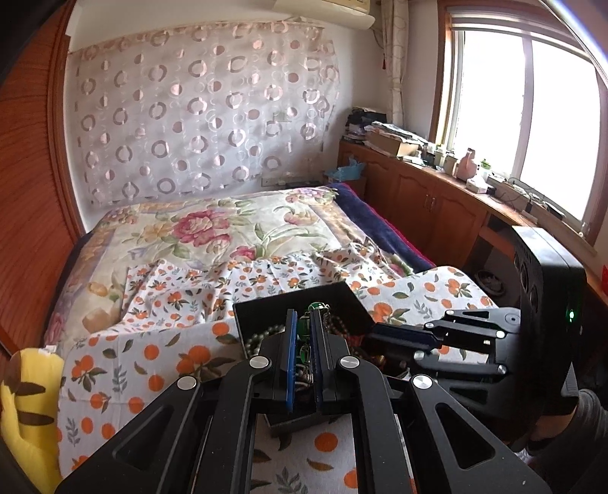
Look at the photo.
What's the camera depth reading for the surface at (440, 140)? Give it in cm. Round it.
153 cm
Need the farther of the surface at (484, 163) and the surface at (184, 98) from the camera.
The surface at (184, 98)
I'd like to know the distance between the surface at (484, 163) and the surface at (440, 140). Give it in cm. Round it.
55 cm
